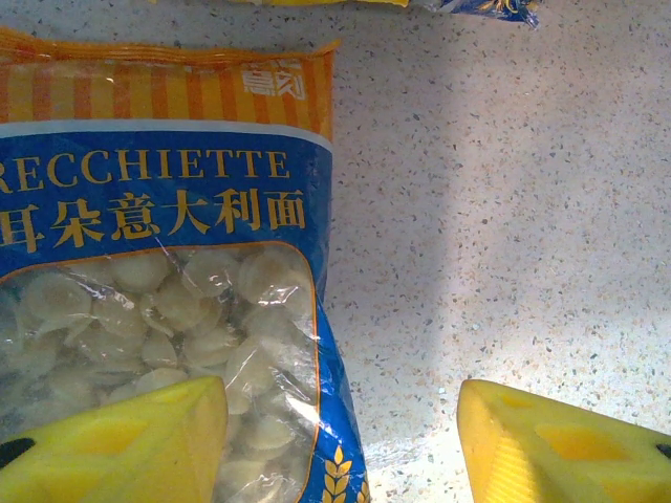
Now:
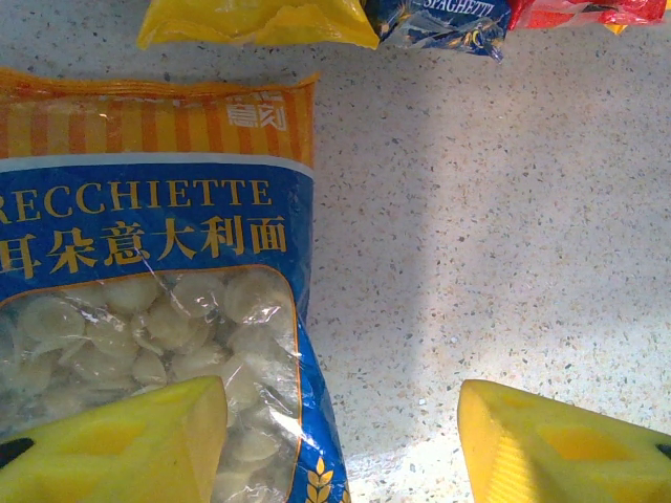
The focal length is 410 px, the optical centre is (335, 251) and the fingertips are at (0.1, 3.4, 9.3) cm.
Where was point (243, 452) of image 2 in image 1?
[258, 439]
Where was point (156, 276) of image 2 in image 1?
[167, 252]
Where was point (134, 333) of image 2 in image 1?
[143, 313]
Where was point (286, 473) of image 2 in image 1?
[303, 462]
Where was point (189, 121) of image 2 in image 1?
[201, 87]
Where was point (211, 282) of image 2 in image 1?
[225, 259]
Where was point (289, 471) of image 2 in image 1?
[306, 460]
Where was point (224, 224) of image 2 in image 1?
[240, 198]
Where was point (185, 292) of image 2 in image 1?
[198, 269]
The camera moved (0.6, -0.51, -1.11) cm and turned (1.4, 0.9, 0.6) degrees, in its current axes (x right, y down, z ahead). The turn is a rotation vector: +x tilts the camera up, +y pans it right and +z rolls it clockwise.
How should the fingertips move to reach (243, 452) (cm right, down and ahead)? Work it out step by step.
In image 1: (258, 439)
Lens distortion: small
Corrected for the turn = (258, 439) rotated by (-1.4, -0.9, -0.6) degrees = (252, 453)
Shift in x = 252 - 243 = 9 px, too small to triangulate
Depth by eye ~ 16.7 cm
Right of the camera = (x - centre x) * depth / focal length = (243 - 335) * 16.7 / 410 = -3.7 cm
Down from the camera = (y - centre y) * depth / focal length = (452 - 251) * 16.7 / 410 = 8.2 cm
Offset = (right, down, depth) - fingertips = (-3.7, 8.2, 16.7) - (0.1, 3.4, 9.3) = (-3.8, 4.8, 7.4) cm
Between the fingers? no
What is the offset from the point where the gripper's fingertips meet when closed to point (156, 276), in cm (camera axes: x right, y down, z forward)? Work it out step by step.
In image 1: (167, 252)
Lens distortion: small
Corrected for the turn = (167, 252) rotated by (-1.4, -0.9, -0.6) degrees = (159, 264)
Shift in y = 264 - 276 = -12 px
Pixels from centre = 264 - 251 = 13 px
Depth = (focal length * move down - pixels from centre * move ahead) / shift = (410 * (-0.51) - 13 * (-1.11)) / (-12) = (-209.1 - (-14.43)) / (-12) = -194.67 / (-12) = 16.2 cm
Right of the camera = (x - centre x) * depth / focal length = (156 - 335) * 16.2 / 410 = -7.1 cm
Down from the camera = (y - centre y) * depth / focal length = (276 - 251) * 16.2 / 410 = 1.0 cm
Offset = (right, down, depth) - fingertips = (-7.1, 1.0, 16.2) - (0.1, 3.4, 9.3) = (-7.2, -2.4, 6.9) cm
Between the fingers? no
